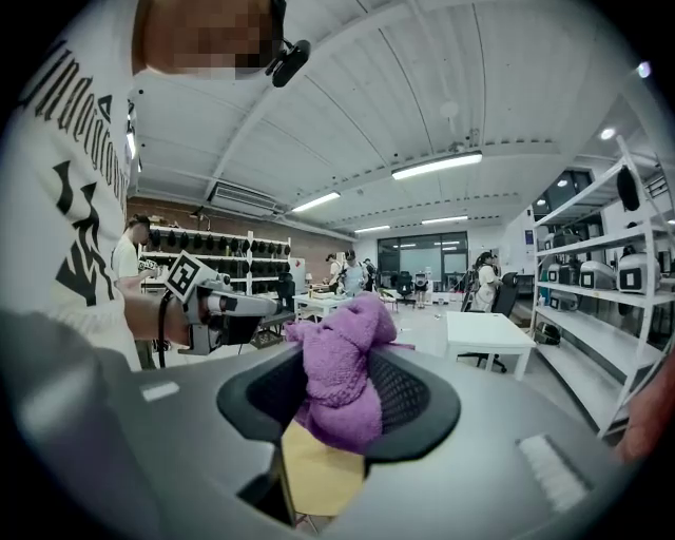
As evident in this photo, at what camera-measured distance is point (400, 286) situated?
5.474 m

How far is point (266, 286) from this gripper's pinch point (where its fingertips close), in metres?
3.653

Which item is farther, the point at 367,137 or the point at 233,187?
the point at 233,187

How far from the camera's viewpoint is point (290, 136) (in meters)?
1.722

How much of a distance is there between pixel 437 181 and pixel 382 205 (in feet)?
5.177

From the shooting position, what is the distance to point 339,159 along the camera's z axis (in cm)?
226.4

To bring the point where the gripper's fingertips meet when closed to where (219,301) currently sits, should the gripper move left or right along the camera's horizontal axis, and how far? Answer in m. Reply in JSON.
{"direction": "left", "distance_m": 0.174}

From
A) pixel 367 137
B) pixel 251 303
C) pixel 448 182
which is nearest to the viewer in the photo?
pixel 251 303

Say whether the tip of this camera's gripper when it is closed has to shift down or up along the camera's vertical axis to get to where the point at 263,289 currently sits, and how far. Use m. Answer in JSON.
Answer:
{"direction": "down", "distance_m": 0.562}

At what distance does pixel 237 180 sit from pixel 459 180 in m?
4.414

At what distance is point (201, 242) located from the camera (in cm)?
226.9

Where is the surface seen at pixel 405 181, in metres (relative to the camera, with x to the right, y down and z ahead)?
(1.299, -1.606, 2.847)

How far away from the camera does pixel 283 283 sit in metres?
3.069

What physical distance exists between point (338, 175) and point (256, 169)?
1.467 metres

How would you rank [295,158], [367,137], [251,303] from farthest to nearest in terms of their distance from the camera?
[295,158]
[367,137]
[251,303]

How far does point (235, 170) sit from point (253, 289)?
236.0 cm

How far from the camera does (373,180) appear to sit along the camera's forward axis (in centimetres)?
253.3

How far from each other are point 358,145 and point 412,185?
1.603 m

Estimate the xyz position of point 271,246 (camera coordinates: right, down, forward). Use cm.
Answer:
(-160.0, -36.0, 346.3)

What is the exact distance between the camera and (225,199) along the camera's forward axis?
2.641 m

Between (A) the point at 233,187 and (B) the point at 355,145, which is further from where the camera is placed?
(A) the point at 233,187

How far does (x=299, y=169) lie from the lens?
2.475 meters

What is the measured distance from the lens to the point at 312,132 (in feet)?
5.546

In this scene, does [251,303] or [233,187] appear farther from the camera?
[233,187]

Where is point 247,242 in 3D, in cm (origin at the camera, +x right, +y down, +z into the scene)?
(-194.3, -41.2, 298.9)

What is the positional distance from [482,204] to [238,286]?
5.964 m

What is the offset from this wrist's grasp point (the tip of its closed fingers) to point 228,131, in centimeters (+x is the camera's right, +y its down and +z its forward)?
(-141.6, -170.6, 128.7)
